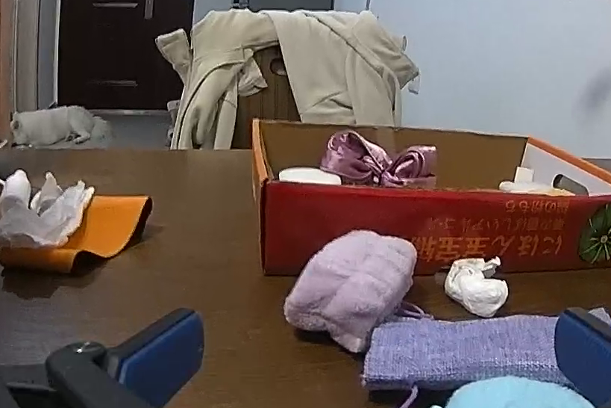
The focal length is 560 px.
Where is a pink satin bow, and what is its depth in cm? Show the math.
Position in the image: (380, 161)
Edge pixels: (325, 152), (435, 174)
Span in the image = sqrt((435 - 325)**2 + (174 - 152)**2) = 112 px
Physical span ~ 11.3 cm
Distance from the camera = focal length * physical span / span in the image = 560 * 11.3 / 112 = 56.5 cm
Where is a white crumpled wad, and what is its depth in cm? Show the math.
Position in the image: (477, 285)
Edge pixels: (443, 287), (507, 287)
Span in the image = 507 - 443 = 64 px
Physical span ~ 4.5 cm
Distance from the camera = focal length * physical span / span in the image = 560 * 4.5 / 64 = 39.4 cm
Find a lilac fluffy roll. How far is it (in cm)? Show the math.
Position in the image: (352, 289)
Edge pixels: (308, 261), (398, 309)
Span in the image = sqrt((398 - 308)**2 + (309 - 261)**2) = 102 px
Physical span ~ 5.9 cm
Distance from the camera = focal length * physical span / span in the image = 560 * 5.9 / 102 = 32.4 cm
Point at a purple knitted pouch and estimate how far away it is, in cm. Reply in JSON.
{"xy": [462, 351], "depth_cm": 26.6}
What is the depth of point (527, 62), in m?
1.463
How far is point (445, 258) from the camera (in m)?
0.423
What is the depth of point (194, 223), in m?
0.470
